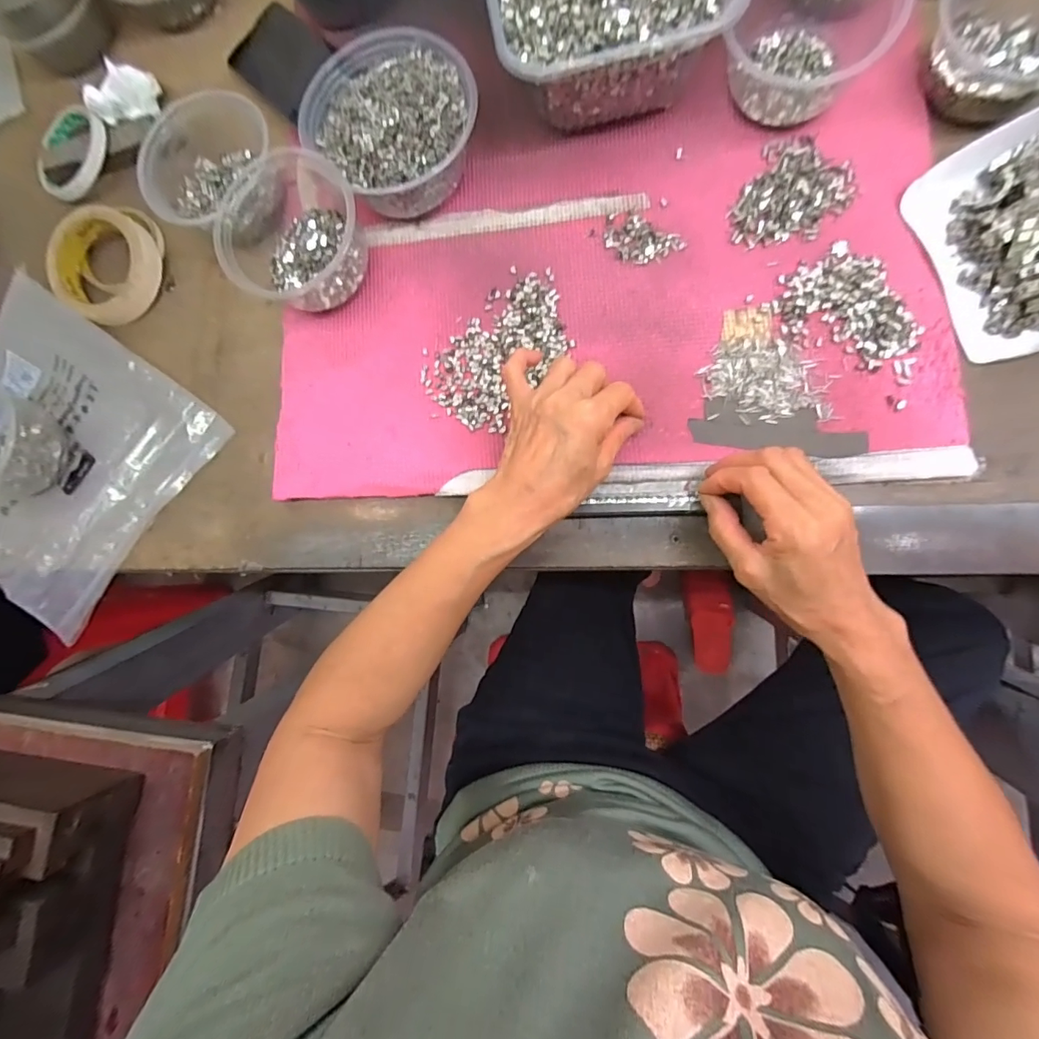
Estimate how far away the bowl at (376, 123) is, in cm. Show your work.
Edge pixels: (396, 26), (396, 220)
True span ≈ 15.8 cm
Span in the image = 220 − 26 = 194 px
Focal length ≈ 480 px
Depth = focal length × true span / span in the image = 480 × 15.8 / 194 = 39.1 cm
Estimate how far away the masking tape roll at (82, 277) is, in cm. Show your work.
Edge pixels: (105, 205), (105, 327)
True span ≈ 11.2 cm
Span in the image = 327 − 205 = 122 px
Depth = focal length × true span / span in the image = 480 × 11.2 / 122 = 44.1 cm
